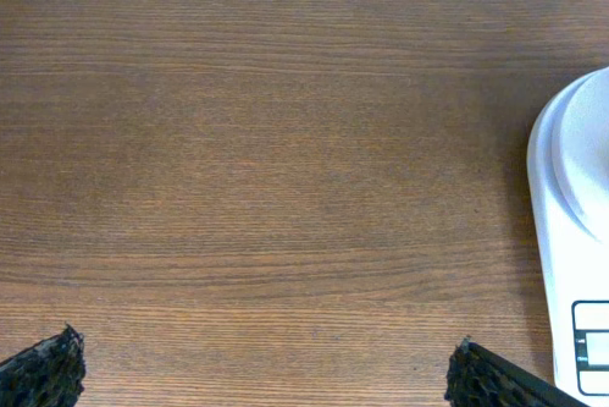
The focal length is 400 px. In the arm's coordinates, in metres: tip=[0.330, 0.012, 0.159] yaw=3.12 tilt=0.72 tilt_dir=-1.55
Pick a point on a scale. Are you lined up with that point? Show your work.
Scale: at (602, 245)
Where the gripper would land, going straight down: (279, 340)
Gap right in the image: about 0.201 m
Gap up in the image: about 0.059 m
Image right, in the arm's axes = (cos(yaw), sin(yaw)) = (cos(3.12), sin(3.12)) = (-1.000, 0.022)
Image up, in the arm's axes = (-sin(yaw), cos(yaw)) = (-0.022, -1.000)
Move = gap right * image right + gap up * image up = 0.201 * (-1.000, 0.022) + 0.059 * (-0.022, -1.000) = (-0.202, -0.055) m
Target = tip + move = (0.330, 0.012) + (-0.202, -0.055) = (0.128, -0.043) m
Length of the move = sqrt((-0.202)^2 + (-0.055)^2) = 0.209 m
Lined up (within 0.02 m)? 0.209 >= 0.02, so no
